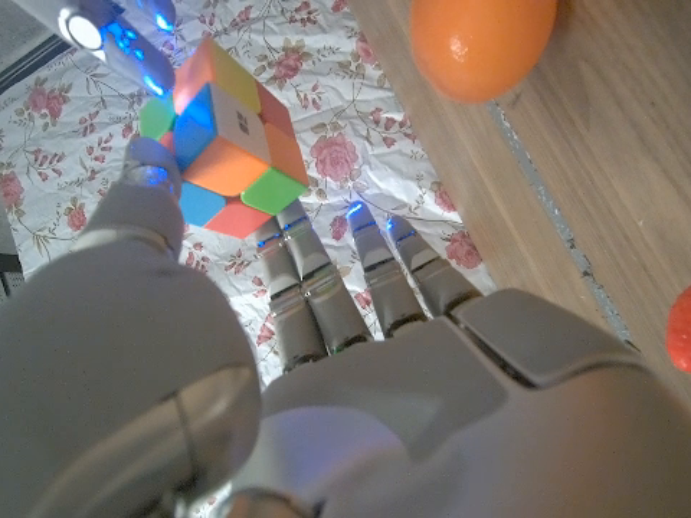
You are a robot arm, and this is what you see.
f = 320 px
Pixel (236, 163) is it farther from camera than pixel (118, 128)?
Nope.

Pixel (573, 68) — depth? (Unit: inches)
7.2 inches.

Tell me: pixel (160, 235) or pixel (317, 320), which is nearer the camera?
Pixel (160, 235).

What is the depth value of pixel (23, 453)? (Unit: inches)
1.4 inches.

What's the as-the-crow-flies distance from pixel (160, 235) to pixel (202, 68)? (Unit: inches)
3.0 inches.

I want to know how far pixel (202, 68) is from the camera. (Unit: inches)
4.9 inches.

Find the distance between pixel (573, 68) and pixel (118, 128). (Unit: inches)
30.9 inches.

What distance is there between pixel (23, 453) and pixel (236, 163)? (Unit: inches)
3.9 inches.

